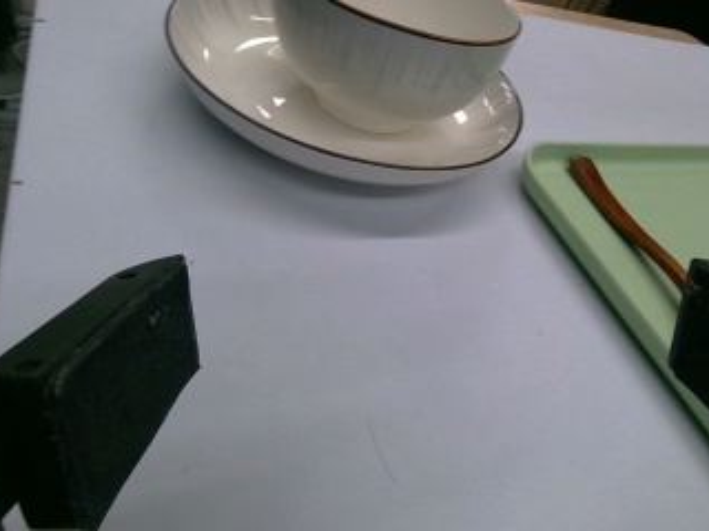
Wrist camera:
Between pixel 391,304 and the white ribbed ceramic bowl at 402,54, how far is it? I need it in cm. 9.8 centimeters
distance camera pixel 353,49
I need it in cm. 19.1 centimeters
Measure the straight-line distance from the spoon handle at 625,222 to pixel 353,49. I need it in cm. 16.9 centimeters
Could you figure out which of pixel 207,476 and the white ribbed ceramic bowl at 402,54 is farther away? The white ribbed ceramic bowl at 402,54
I need to know which is nearer the camera, the spoon handle at 625,222 or pixel 391,304. Pixel 391,304
If you stretched a string from pixel 313,313 straight to pixel 619,113, how long would it be? I need it in cm. 31.7 centimeters
